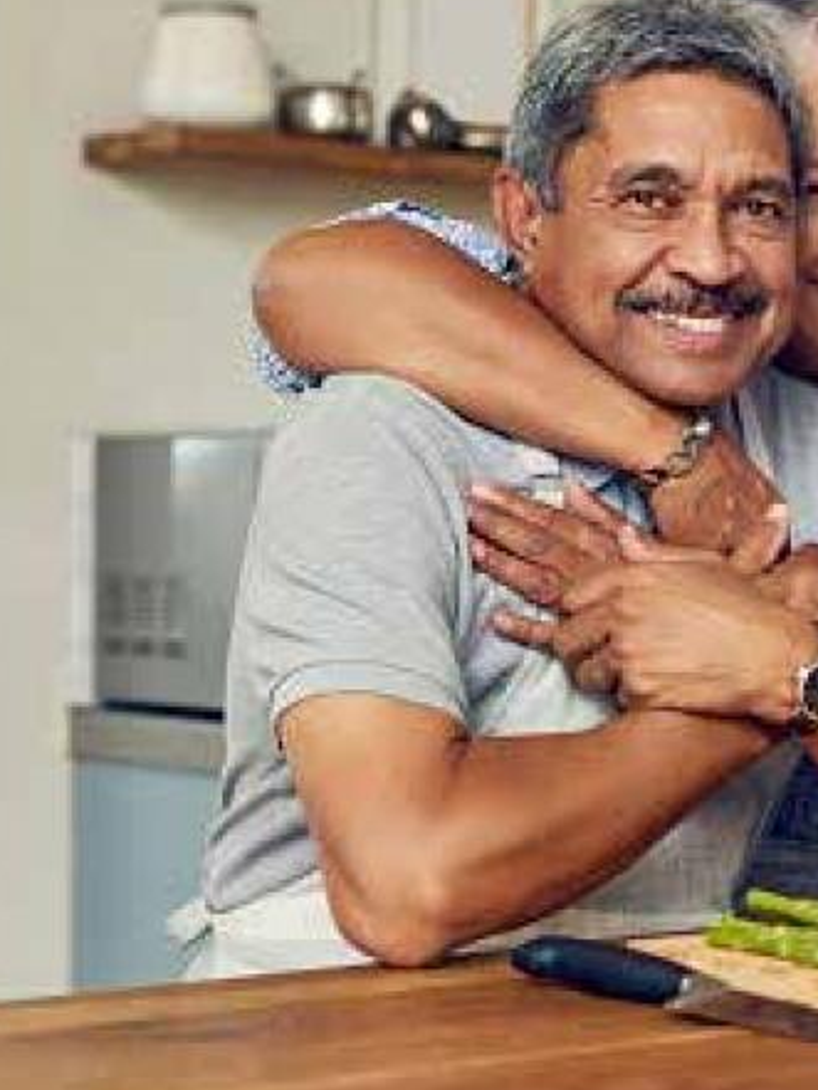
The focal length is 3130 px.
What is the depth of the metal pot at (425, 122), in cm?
422.7
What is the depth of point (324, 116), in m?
4.137
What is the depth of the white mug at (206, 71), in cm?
402.0
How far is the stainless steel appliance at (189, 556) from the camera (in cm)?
393.9
